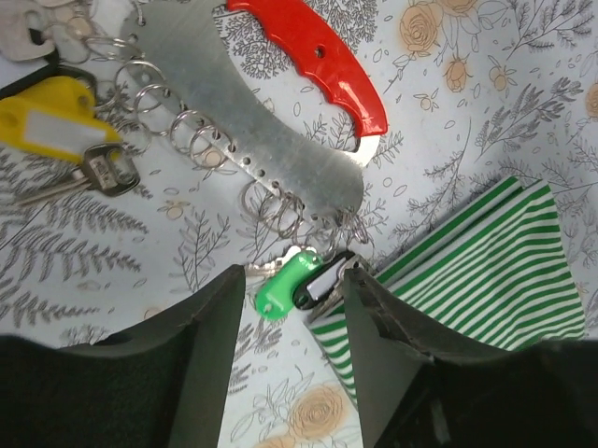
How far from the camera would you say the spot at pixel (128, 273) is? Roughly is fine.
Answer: 183 mm
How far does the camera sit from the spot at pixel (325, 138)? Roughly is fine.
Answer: 209 mm
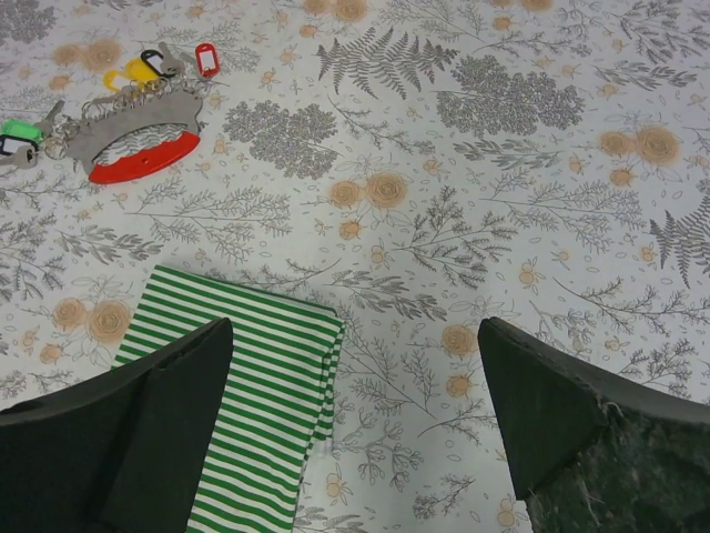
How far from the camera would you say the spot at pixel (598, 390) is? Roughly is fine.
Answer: 84 mm
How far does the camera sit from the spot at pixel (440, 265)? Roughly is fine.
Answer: 406 mm
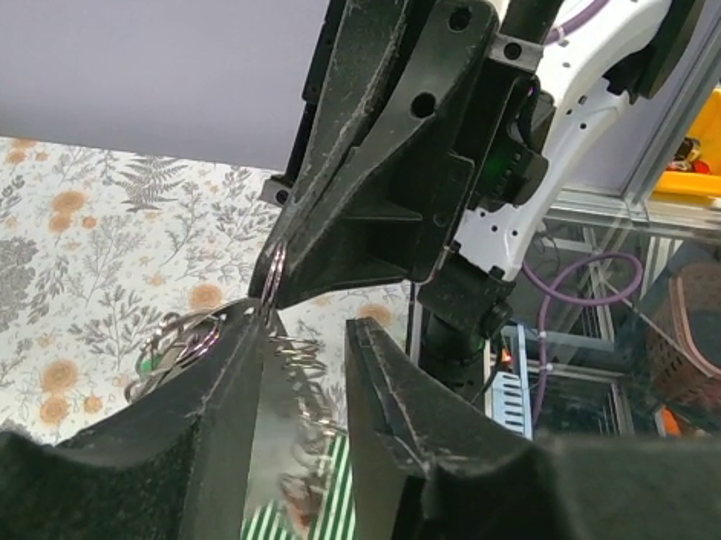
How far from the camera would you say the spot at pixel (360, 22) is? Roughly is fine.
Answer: 200 mm
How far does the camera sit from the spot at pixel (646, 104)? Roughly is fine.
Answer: 774 mm
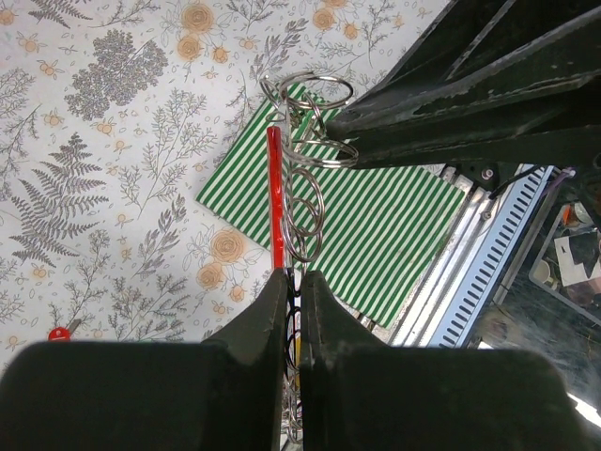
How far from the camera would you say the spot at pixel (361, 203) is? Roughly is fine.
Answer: 453 mm
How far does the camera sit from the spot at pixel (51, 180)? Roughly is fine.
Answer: 420 mm
